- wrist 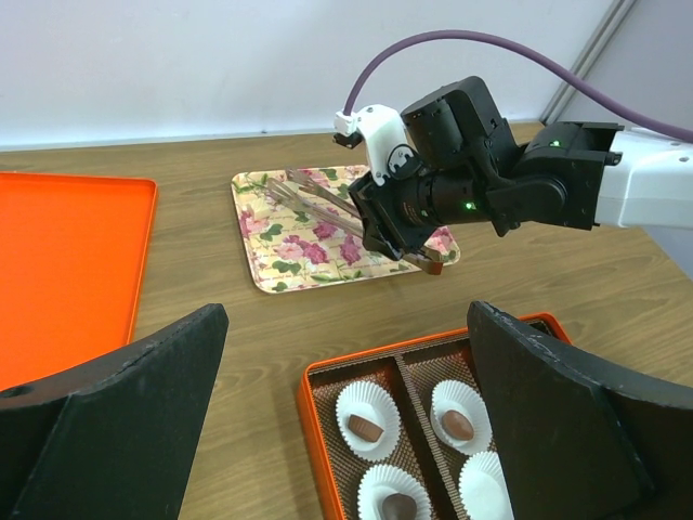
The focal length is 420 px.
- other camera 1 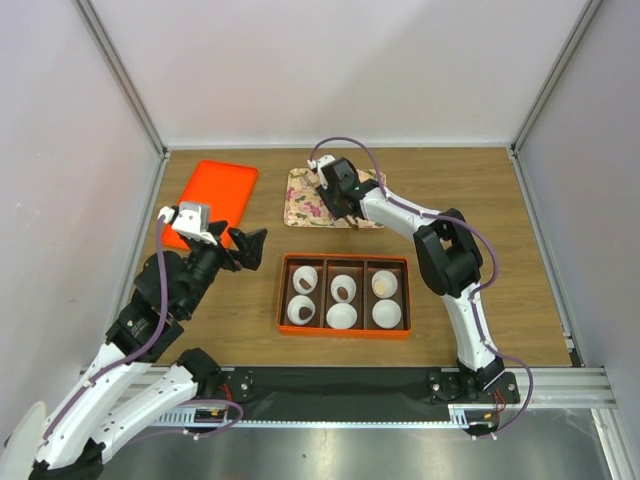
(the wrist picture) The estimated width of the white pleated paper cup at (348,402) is 62 millimeters.
